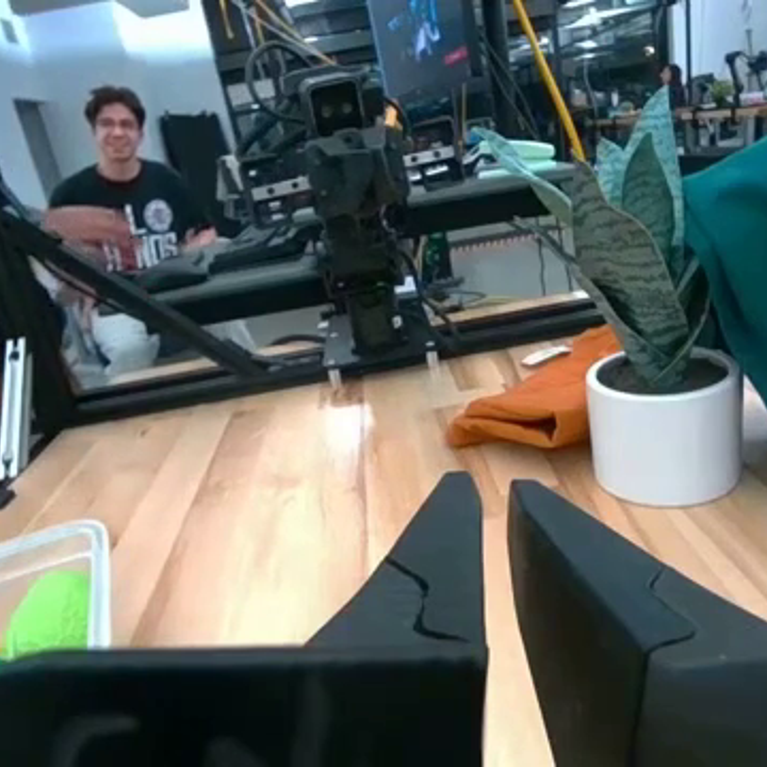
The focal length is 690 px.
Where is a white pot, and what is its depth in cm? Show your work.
Location: (663, 435)
Edge pixels: (591, 428), (740, 428)
Span in the image = 740 - 591 = 149 px
True span ~ 9.0 cm
Distance = focal length * true span / span in the image = 690 * 9.0 / 149 = 41.7 cm
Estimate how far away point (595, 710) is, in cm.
6.6
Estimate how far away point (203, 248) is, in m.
1.272
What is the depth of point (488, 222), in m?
1.087
